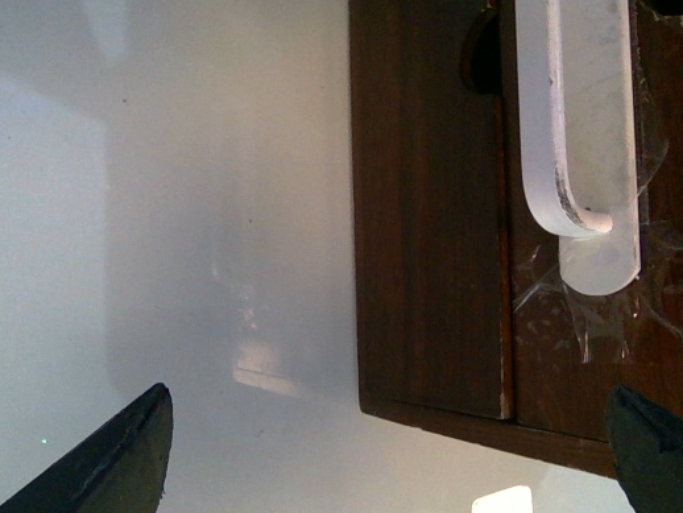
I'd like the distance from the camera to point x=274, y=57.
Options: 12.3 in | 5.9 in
12.3 in

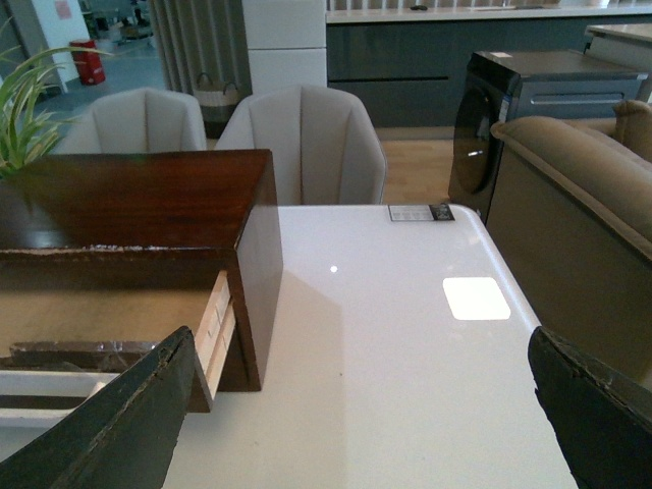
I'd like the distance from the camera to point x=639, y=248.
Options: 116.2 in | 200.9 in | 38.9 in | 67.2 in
38.9 in

